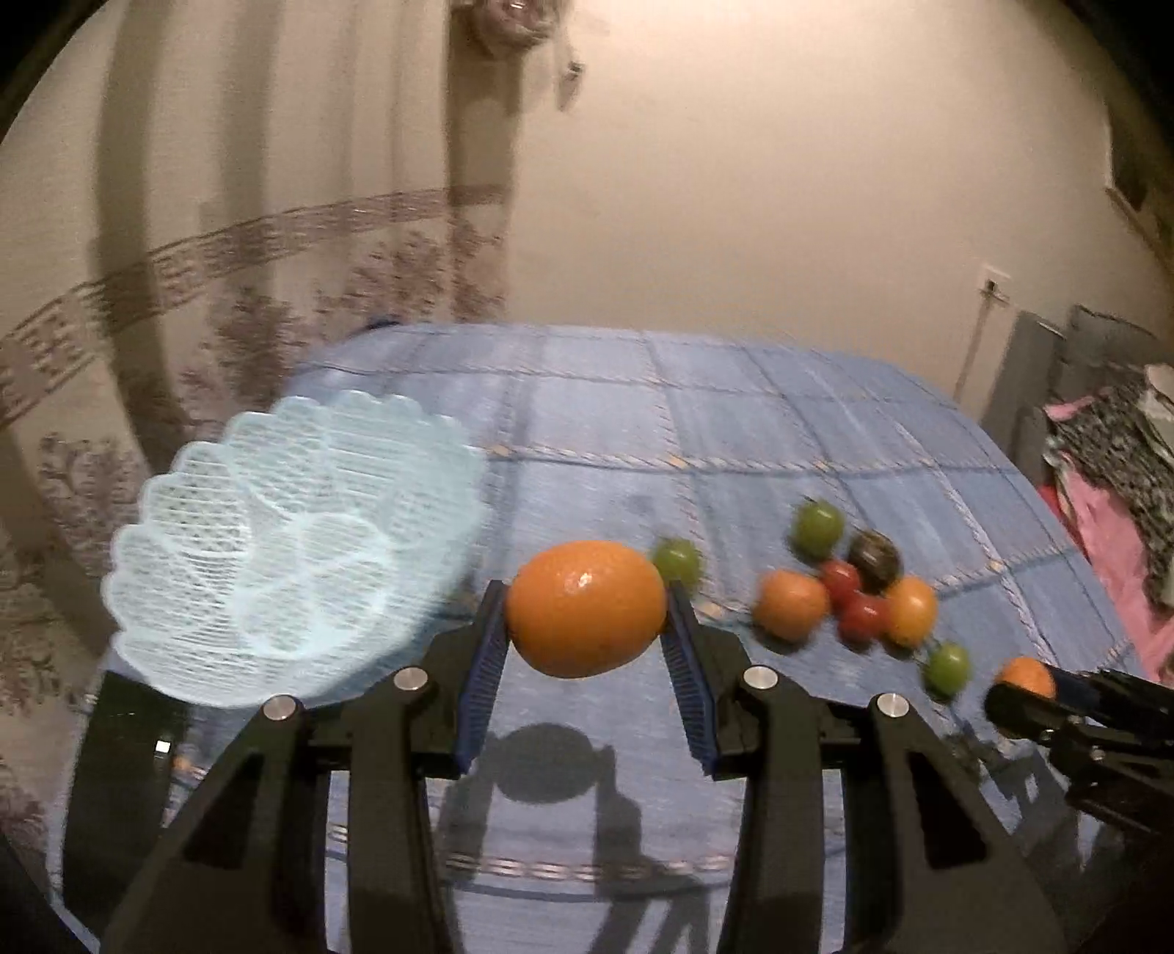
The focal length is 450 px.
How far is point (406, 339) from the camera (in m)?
0.484
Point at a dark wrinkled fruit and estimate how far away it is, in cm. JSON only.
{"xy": [874, 555], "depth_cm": 23.2}
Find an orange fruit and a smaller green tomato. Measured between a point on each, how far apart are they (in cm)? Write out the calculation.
Orange fruit: pixel (588, 604), depth: about 10.0 cm
Smaller green tomato: pixel (674, 558), depth: about 22.3 cm
Offset across the image: about 4.6 cm
Depth offset = 22.3 - 10.0 = 12.3 cm
Total distance = sqrt(offset across the image^2 + depth offset^2) = sqrt(4.6^2 + 12.3^2) = 13.1 cm
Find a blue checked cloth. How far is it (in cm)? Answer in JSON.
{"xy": [585, 833], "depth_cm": 13.5}
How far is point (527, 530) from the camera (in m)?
0.261
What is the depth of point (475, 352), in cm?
45.0
